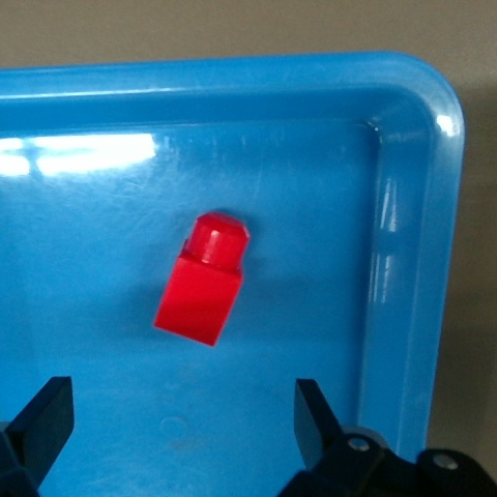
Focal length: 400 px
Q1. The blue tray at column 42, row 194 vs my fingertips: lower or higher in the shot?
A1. Higher.

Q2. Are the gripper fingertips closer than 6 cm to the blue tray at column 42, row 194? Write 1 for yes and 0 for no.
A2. 0

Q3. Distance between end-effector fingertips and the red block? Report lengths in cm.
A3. 5.1 cm.

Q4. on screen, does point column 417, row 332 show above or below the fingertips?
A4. Above.

